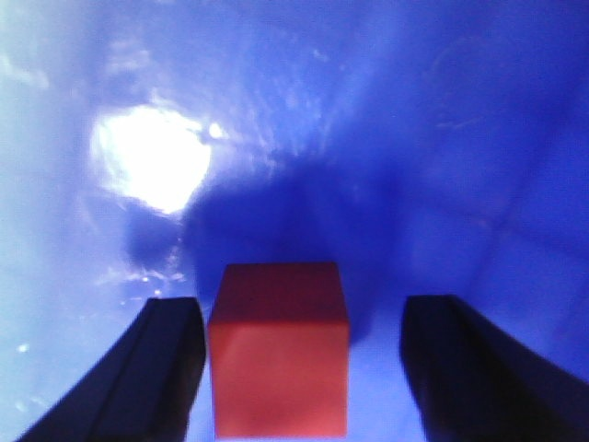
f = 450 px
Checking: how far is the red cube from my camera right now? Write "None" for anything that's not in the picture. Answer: 11.7cm
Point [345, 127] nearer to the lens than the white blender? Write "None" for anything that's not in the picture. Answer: None
